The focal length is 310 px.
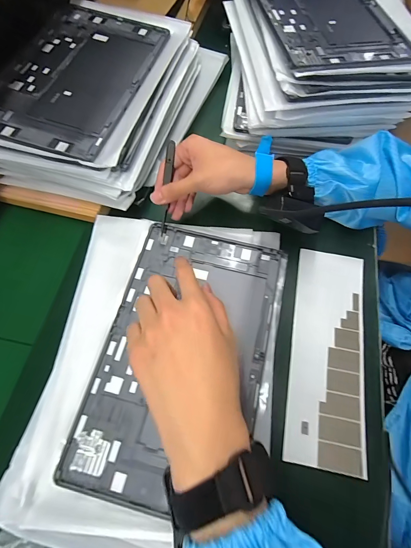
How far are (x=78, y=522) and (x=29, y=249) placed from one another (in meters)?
0.30

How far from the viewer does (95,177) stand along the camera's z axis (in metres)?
0.35

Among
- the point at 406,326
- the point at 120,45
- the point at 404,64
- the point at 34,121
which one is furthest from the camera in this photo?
the point at 406,326

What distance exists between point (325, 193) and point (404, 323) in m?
0.28

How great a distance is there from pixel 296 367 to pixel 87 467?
220 mm

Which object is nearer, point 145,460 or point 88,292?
point 145,460

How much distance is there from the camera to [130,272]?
38.6 centimetres

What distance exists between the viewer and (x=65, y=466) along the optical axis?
346mm

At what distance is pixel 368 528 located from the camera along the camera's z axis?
323 millimetres

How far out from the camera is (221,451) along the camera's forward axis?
0.23 m

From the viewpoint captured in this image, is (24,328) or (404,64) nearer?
(404,64)

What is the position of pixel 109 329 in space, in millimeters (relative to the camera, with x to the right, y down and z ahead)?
(-99, 48, 370)

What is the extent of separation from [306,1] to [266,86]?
156 millimetres

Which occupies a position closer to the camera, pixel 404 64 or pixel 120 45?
pixel 404 64

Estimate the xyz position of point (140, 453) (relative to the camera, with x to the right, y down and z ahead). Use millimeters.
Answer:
(-55, 152, 343)

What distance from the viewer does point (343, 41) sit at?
293 mm

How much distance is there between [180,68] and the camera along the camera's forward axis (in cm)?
40.7

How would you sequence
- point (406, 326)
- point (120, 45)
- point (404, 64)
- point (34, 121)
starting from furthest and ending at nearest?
point (406, 326) > point (120, 45) > point (34, 121) > point (404, 64)

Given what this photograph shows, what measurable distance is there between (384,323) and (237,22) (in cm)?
51.0

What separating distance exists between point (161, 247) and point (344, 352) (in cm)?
24.6

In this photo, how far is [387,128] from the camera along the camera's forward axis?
0.35 m

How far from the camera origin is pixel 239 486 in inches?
8.85

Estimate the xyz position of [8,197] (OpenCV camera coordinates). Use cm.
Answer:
(-26.6, -11.4, 43.3)
